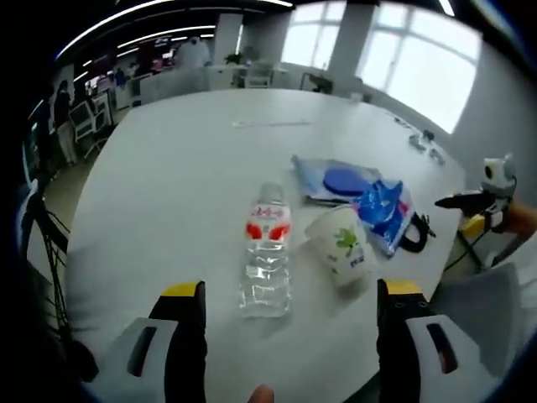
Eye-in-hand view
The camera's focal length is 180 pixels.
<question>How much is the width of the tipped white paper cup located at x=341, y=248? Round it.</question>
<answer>6 cm</answer>
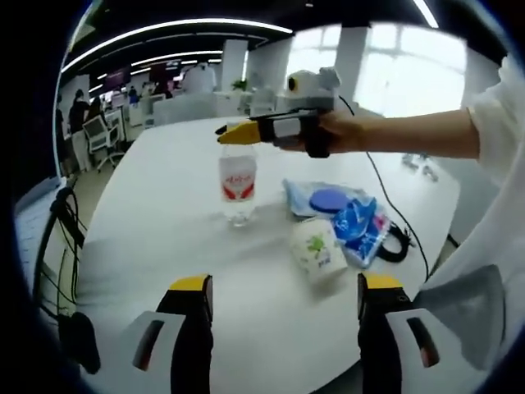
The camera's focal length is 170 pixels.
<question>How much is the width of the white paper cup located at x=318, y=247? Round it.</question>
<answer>6 cm</answer>
